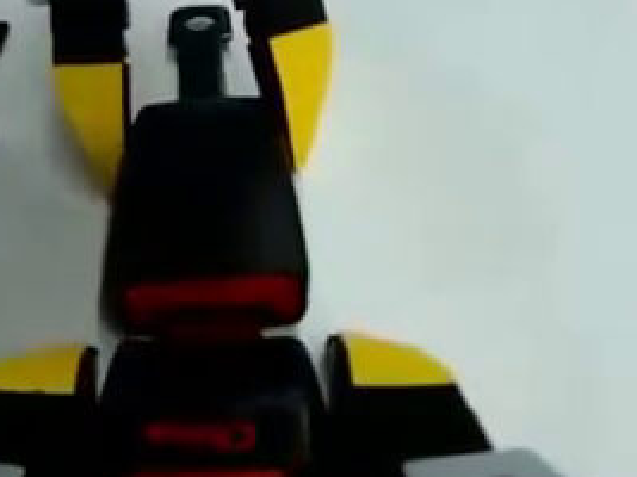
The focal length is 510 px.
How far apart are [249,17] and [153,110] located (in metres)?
0.042

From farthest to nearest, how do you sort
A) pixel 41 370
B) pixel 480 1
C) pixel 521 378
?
pixel 480 1, pixel 521 378, pixel 41 370

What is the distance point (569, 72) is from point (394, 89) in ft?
0.334

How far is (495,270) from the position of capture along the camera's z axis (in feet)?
0.523

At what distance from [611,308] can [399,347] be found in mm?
96

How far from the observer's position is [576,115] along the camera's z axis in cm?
20.7

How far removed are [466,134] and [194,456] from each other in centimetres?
15.3

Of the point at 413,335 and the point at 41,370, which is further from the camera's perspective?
the point at 413,335

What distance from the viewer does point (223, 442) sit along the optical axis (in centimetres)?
9.5

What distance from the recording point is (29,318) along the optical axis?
0.428 feet

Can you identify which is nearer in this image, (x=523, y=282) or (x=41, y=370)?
(x=41, y=370)

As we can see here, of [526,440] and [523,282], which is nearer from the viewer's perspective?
[526,440]

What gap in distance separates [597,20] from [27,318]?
13.05 inches

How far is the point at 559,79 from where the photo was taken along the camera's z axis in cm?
22.0

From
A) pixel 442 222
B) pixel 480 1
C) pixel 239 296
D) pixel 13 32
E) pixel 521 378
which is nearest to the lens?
pixel 239 296

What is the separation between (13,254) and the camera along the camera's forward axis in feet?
0.462

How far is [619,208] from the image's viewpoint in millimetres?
179

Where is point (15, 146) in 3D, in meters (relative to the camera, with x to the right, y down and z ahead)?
(-0.114, -0.032, 0.165)

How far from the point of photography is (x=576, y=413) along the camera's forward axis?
13.4 cm

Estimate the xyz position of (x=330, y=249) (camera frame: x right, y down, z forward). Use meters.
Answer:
(0.004, 0.003, 0.158)

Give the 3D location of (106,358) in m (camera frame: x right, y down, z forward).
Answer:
(-0.056, 0.036, 0.128)

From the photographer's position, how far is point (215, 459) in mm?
92

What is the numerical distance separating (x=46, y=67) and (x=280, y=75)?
12.2 centimetres
